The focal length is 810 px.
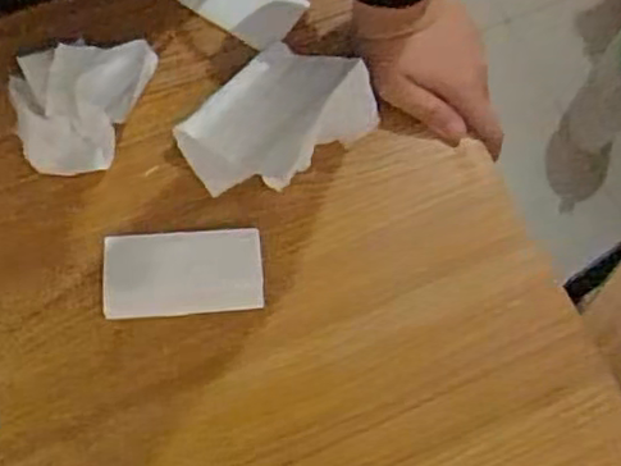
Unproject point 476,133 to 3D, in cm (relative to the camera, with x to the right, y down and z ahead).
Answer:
(11.1, -6.6, 54.4)

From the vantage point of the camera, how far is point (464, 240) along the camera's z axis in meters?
0.531

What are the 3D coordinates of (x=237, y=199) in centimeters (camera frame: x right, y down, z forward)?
(-4.8, -2.2, 52.8)

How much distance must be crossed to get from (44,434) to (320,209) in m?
0.222

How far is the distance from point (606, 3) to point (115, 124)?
1.232 meters

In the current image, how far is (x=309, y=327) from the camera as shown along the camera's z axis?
0.515 metres

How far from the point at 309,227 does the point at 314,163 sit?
4.3 centimetres

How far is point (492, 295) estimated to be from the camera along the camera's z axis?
1.692ft

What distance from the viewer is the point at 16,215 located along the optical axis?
51.5cm

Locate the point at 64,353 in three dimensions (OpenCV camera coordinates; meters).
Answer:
(-0.149, 0.073, 0.485)

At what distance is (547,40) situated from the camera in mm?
1543

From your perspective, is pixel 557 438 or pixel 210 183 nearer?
pixel 557 438

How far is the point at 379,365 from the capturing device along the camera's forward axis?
510mm

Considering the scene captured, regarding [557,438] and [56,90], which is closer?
[557,438]

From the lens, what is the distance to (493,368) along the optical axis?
501 millimetres

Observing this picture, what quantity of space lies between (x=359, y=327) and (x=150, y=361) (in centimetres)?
13.3

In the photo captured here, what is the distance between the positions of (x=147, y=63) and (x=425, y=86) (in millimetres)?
189

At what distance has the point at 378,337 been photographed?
51.5cm

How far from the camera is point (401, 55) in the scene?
55.3 centimetres

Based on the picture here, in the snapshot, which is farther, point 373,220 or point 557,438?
point 373,220

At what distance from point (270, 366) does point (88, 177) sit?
172mm
